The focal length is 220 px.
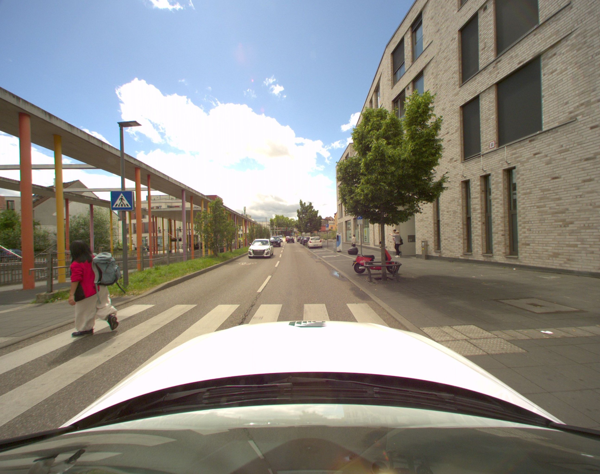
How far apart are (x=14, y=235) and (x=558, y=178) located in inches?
2131

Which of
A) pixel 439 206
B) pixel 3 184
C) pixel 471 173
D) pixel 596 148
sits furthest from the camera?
pixel 3 184

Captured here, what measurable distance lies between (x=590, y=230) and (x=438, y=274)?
3954mm

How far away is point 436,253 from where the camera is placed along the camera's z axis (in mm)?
11826

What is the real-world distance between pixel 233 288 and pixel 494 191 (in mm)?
10359

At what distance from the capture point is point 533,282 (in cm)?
606

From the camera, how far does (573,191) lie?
21.6 feet

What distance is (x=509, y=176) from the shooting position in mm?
8468

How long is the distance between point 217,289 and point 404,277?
6159 millimetres

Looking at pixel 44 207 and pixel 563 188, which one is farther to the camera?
pixel 44 207

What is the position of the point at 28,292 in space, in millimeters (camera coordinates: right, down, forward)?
(-9220, 1885, 7515)

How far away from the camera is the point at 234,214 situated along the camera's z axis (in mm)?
37165

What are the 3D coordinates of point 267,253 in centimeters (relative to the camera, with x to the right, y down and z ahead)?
(-284, 132, 1713)

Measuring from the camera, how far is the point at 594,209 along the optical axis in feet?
20.3

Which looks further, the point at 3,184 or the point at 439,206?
the point at 3,184

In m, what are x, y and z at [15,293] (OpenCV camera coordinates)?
(-9.67, 1.90, 7.51)

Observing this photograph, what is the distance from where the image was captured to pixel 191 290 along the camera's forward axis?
22.1ft

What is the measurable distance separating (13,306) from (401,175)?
10940 millimetres

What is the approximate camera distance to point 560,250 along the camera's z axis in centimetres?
690

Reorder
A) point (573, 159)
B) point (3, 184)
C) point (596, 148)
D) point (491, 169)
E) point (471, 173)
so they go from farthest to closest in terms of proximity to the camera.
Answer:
point (3, 184) → point (471, 173) → point (491, 169) → point (573, 159) → point (596, 148)

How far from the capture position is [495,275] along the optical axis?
7293 mm

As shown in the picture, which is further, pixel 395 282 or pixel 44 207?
pixel 44 207

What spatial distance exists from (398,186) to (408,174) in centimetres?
54
